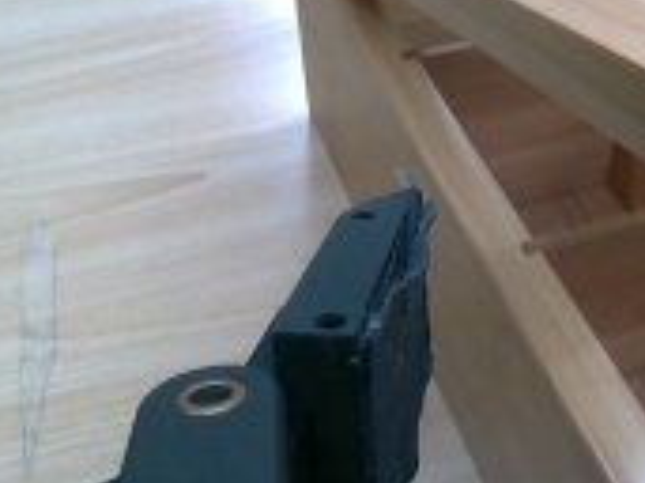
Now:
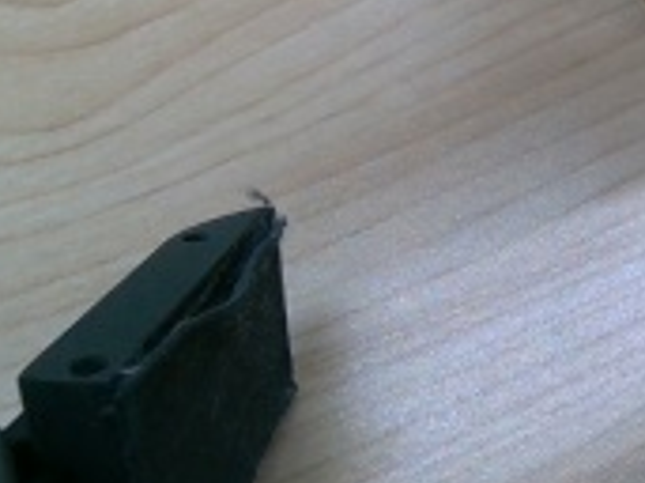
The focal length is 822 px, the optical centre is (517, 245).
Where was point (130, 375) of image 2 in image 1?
on the gripper
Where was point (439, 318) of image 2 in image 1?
out of view
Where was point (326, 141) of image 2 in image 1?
out of view
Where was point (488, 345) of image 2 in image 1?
out of view
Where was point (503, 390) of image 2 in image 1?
out of view
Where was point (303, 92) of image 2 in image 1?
out of view
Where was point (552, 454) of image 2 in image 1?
out of view
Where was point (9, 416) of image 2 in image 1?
on the gripper
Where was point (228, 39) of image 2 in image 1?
out of view
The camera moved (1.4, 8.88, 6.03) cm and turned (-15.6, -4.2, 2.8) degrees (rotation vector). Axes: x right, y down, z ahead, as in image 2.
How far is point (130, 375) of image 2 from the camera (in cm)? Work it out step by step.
Same point in image 1: it moves with the camera, so can't triangulate
Estimated depth: about 6.1 cm
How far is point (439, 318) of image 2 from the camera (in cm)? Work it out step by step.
Same point in image 1: out of view, so can't triangulate
Estimated depth: about 10.6 cm
